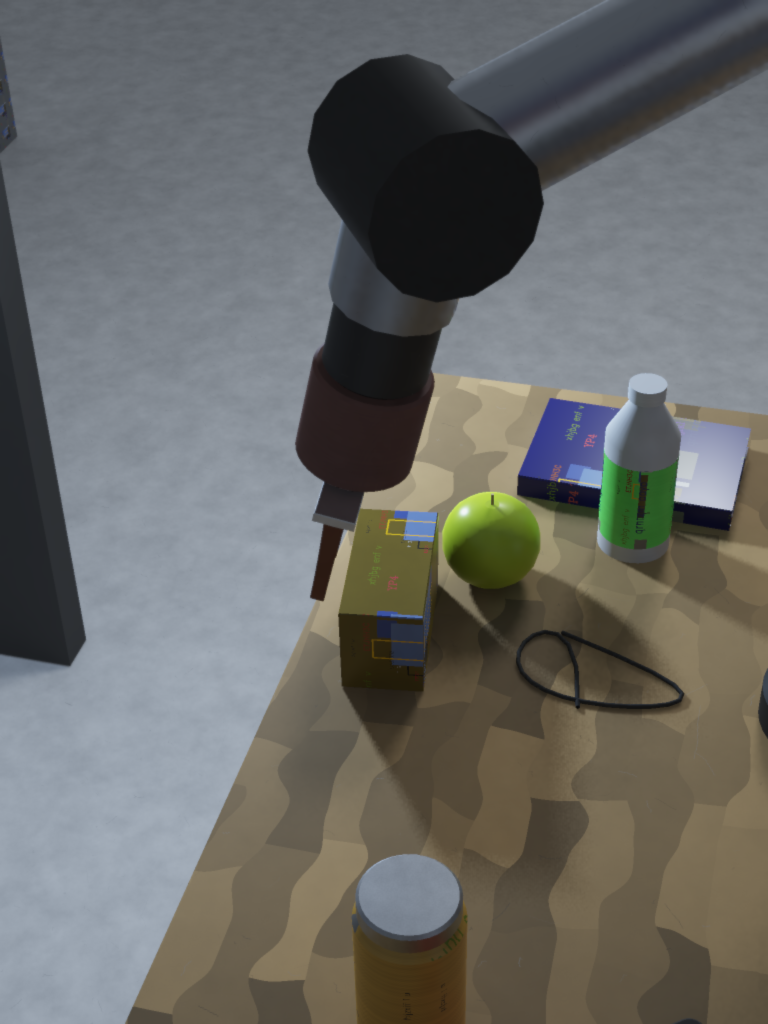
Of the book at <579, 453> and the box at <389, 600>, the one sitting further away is the book.
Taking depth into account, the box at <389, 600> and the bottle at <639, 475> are 0.24 m apart.
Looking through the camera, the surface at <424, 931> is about 0.88 m away.
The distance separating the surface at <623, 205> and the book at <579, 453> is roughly 2.59 m.
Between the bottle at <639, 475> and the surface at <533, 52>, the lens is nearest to the surface at <533, 52>.
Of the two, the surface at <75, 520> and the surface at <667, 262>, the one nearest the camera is the surface at <75, 520>.
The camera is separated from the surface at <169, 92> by 4.49 m.
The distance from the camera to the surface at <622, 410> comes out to 1.29 m.
